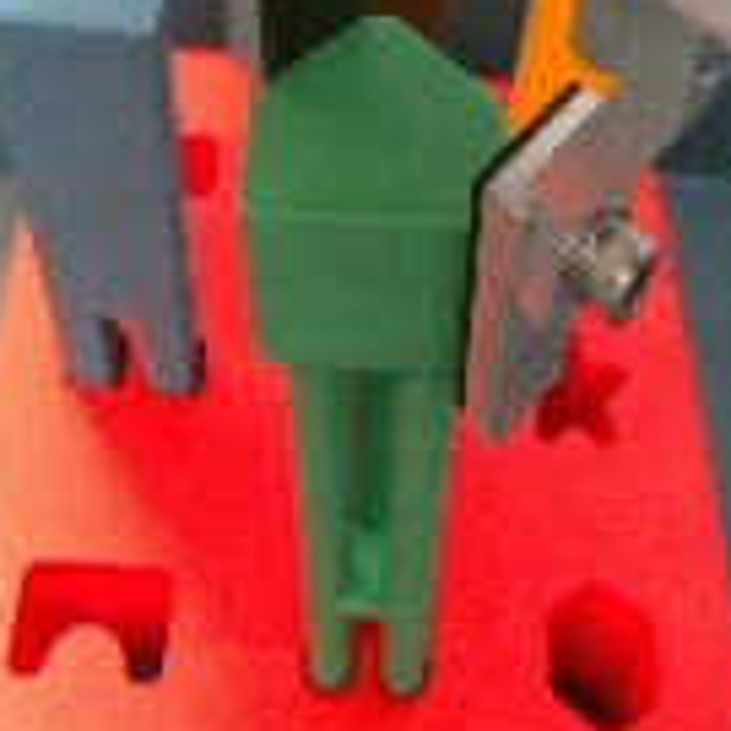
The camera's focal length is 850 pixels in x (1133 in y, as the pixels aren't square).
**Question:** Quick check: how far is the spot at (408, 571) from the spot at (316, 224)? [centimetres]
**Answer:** About 7.2 cm.

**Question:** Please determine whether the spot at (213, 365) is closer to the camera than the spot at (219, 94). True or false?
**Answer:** True.

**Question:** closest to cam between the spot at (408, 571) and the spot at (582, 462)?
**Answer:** The spot at (408, 571).

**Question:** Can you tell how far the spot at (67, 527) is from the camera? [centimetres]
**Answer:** About 24.0 cm.

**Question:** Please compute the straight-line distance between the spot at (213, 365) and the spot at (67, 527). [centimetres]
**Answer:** About 6.0 cm.

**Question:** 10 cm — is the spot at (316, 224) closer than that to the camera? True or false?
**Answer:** False.

